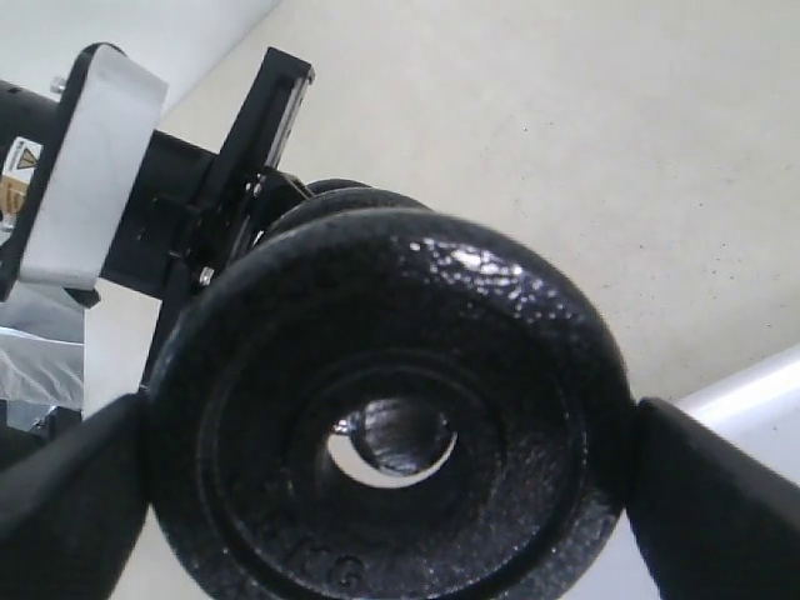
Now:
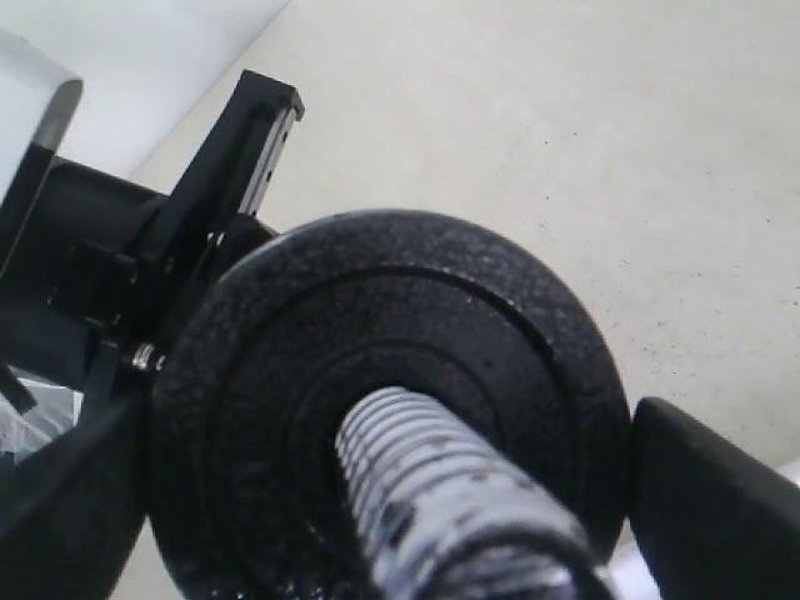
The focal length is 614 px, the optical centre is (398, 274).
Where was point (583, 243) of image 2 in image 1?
[549, 217]
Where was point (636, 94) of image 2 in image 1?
[607, 91]
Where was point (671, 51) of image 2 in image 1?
[640, 56]
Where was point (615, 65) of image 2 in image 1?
[591, 64]
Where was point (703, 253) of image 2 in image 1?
[647, 229]
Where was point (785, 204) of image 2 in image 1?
[717, 191]
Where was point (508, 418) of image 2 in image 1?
moved
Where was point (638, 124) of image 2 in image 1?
[605, 118]
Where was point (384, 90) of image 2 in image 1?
[384, 73]
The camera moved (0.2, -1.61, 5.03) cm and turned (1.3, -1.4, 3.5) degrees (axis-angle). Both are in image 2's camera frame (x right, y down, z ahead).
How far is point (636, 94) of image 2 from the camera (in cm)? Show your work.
In image 1: (607, 91)
Lens distortion: small
With the camera's turn undone = (607, 91) rotated by (-1.3, 1.4, -3.5) degrees = (611, 92)
Disparity in x = 611 − 636 = -25 px
Pixels from centre = 611 − 398 = 213 px
Depth = (focal length × move right − pixels from centre × move ahead) ÷ disparity = (614 × 0.2 − 213 × 5.03) ÷ (-25) = (122.8 − 1071.39) ÷ (-25) = -948.59 ÷ (-25) = 37.9 cm
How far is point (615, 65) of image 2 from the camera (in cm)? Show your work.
In image 1: (591, 64)
Lens distortion: small
With the camera's turn undone = (591, 64) rotated by (-1.3, 1.4, -3.5) degrees = (593, 66)
Disparity in x = 593 − 615 = -22 px
Pixels from centre = 593 − 398 = 195 px
Depth = (focal length × move right − pixels from centre × move ahead) ÷ disparity = (614 × 0.2 − 195 × 5.03) ÷ (-22) = (122.8 − 980.85) ÷ (-22) = -858.05 ÷ (-22) = 39.0 cm
